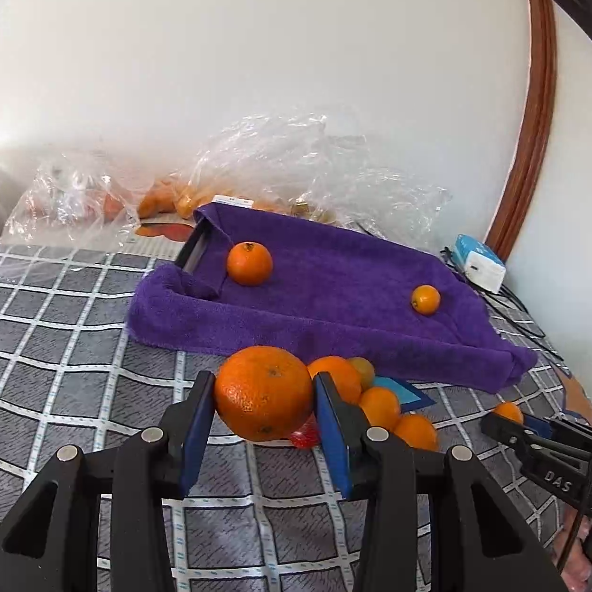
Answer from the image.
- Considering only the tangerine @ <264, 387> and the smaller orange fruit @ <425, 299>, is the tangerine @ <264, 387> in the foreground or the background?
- The foreground
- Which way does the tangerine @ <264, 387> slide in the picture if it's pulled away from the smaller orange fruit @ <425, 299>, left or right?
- Left
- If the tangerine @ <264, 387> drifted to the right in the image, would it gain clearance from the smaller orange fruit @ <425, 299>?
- No
